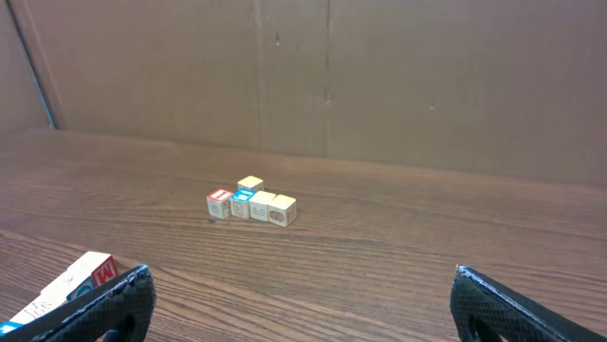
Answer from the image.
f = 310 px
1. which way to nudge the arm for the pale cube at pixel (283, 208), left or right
My answer: left.
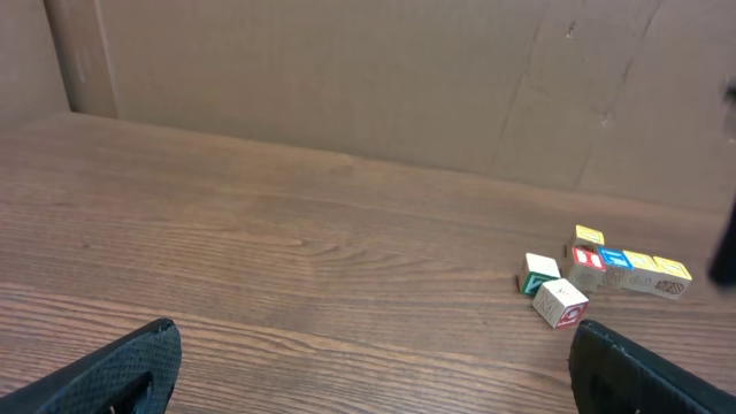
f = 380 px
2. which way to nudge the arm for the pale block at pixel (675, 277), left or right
My answer: right.
